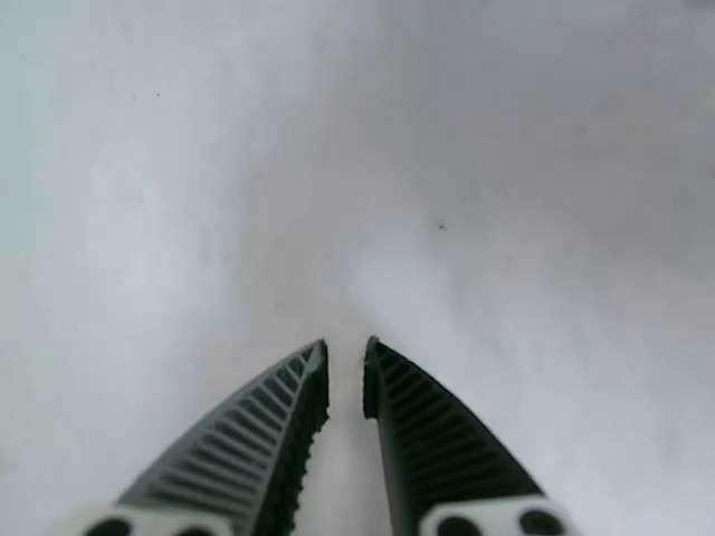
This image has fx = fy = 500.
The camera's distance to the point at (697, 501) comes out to 10.5 cm.
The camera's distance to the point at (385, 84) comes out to 14.4 cm.
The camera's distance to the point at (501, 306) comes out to 12.6 cm.
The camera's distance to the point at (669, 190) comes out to 11.2 cm.
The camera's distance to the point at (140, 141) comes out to 18.8 cm.
